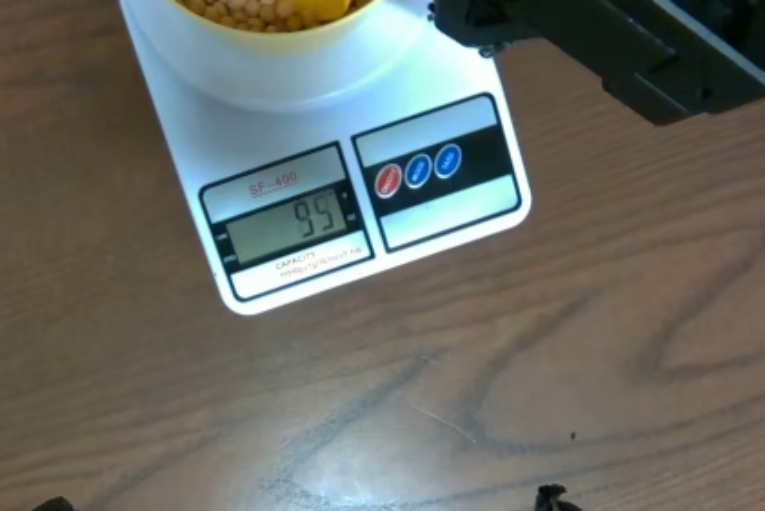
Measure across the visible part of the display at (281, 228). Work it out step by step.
Actual size ≈ 5.1 cm
Opposite edges: (233, 244), (341, 209)
Size in pixels = √((341 − 233)² + (244 − 209)²) = 114 px
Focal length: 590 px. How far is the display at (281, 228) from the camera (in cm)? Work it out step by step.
Depth = focal length × actual size / size in pixels = 590 × 5.1 / 114 = 26.4 cm
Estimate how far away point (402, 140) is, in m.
0.267
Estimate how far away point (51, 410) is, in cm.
28.9
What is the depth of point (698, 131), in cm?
28.9
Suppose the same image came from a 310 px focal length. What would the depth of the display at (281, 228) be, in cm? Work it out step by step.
Depth = focal length × actual size / size in pixels = 310 × 5.1 / 114 = 13.9 cm
